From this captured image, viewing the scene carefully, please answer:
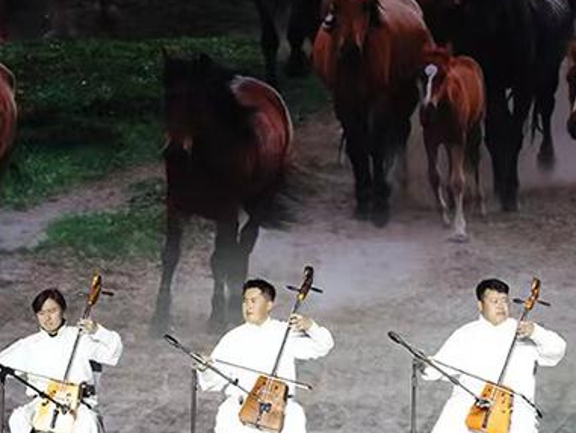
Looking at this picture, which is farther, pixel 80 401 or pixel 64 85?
pixel 64 85

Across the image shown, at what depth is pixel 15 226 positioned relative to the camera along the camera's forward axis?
402 inches

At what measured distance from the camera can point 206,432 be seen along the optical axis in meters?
10.00

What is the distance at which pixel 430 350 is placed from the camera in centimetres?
992

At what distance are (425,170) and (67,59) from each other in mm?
2385

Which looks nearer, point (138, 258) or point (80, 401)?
point (80, 401)

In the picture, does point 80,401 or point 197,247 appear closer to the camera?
point 80,401

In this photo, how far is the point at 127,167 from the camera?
10.2 meters

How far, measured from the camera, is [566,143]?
10056 mm

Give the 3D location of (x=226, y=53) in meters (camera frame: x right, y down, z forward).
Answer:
(-0.39, -1.03, 10.20)

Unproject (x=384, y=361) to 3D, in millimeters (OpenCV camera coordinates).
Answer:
(596, 887, 9918)

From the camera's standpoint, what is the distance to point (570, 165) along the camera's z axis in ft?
32.8

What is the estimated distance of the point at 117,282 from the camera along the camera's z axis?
10124 millimetres

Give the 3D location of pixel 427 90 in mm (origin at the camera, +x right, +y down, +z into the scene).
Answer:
(876, -795, 10091)

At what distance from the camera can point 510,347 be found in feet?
28.2

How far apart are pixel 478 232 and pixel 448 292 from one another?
425 millimetres

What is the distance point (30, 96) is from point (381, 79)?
223 cm

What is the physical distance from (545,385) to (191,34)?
3.12m

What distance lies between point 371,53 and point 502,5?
0.89 metres

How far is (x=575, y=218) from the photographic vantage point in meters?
9.97

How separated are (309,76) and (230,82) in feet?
1.64
